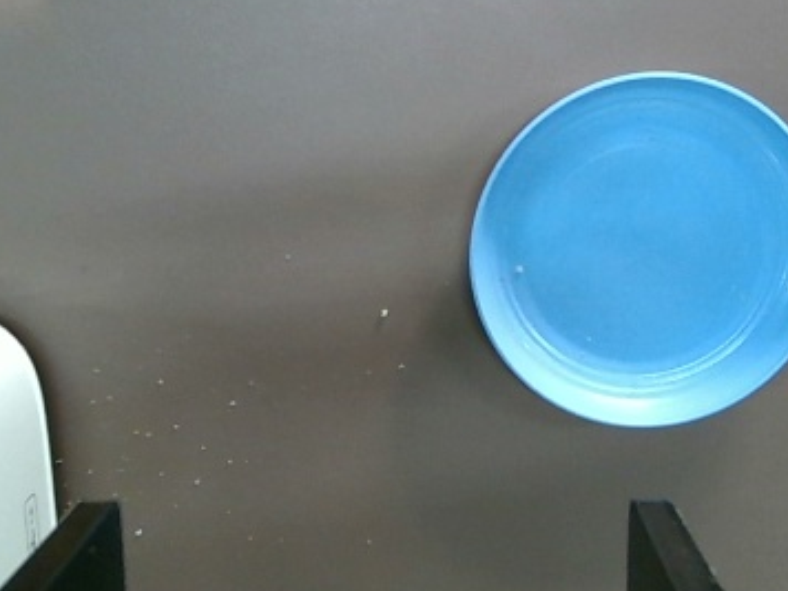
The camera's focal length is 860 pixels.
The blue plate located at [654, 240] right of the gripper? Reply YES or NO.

YES

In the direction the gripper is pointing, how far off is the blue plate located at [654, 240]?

approximately 322 mm

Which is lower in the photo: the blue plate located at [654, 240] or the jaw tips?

the jaw tips

